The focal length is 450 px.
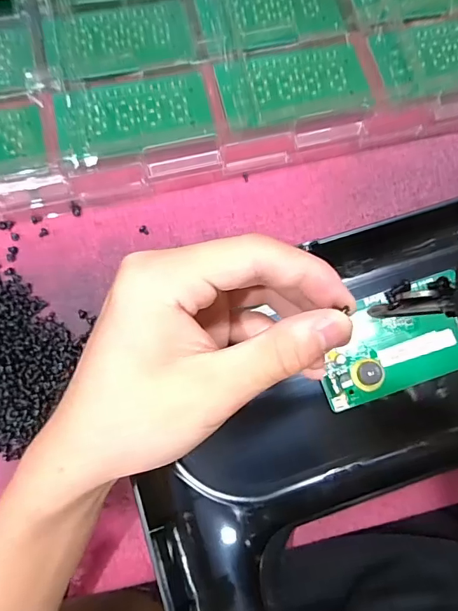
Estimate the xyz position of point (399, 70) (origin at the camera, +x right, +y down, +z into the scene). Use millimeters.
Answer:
(123, -170, 321)

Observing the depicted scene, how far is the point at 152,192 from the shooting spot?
30.9 centimetres

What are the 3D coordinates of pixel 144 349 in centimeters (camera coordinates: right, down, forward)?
(-2.9, 1.5, 15.7)

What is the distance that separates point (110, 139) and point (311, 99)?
145 mm

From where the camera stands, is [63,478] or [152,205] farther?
[152,205]

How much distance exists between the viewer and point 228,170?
1.021 feet

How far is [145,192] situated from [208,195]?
0.043 m

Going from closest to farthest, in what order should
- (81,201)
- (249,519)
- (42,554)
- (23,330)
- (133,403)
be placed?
(133,403) < (42,554) < (249,519) < (23,330) < (81,201)

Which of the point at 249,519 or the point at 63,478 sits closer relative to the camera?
the point at 63,478

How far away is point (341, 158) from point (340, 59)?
0.078 meters

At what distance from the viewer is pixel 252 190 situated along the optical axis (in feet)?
1.025

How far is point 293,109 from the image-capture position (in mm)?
316

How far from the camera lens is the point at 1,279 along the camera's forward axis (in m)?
0.295

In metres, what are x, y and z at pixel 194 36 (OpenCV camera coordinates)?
(-0.025, -0.200, 0.336)

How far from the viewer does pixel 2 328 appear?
0.280 meters

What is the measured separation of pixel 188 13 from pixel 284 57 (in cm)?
8.3

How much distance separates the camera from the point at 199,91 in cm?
32.3

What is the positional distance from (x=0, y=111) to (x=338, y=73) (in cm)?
24.4

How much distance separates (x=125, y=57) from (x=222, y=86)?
0.076 m

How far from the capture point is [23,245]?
0.303 m

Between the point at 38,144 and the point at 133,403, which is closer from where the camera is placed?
the point at 133,403

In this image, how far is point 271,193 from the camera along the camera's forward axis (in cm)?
31.2

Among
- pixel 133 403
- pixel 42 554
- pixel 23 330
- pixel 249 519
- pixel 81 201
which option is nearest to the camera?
pixel 133 403
